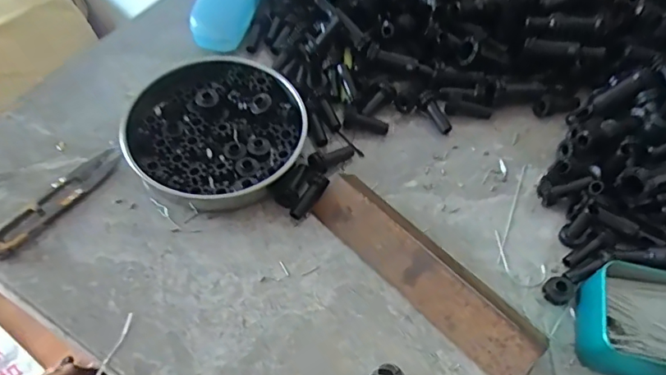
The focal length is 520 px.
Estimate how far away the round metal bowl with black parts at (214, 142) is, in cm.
40.9
